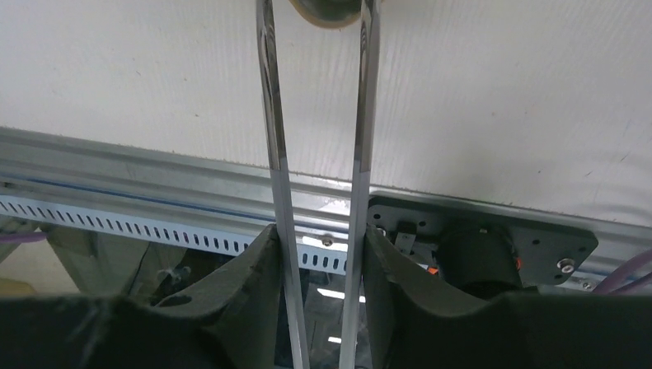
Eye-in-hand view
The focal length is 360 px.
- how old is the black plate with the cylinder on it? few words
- Can't tell from a photo
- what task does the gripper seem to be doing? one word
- Grasping
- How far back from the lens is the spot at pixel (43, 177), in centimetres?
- The spot at pixel (43, 177) sits about 35.1 cm away.
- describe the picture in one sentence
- A wrist-camera view of dark gripper fingers and two shiny metal strips over a white surface, with a metal rail, a slotted strip and a black motor-like part along the lower half.
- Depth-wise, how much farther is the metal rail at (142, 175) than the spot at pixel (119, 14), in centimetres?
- 9.4 cm, approximately.
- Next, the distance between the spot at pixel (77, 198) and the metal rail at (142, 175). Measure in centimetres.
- 9.4 cm or so.
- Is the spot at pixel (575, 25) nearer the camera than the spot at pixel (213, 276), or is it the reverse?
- The spot at pixel (213, 276) is closer to the camera.
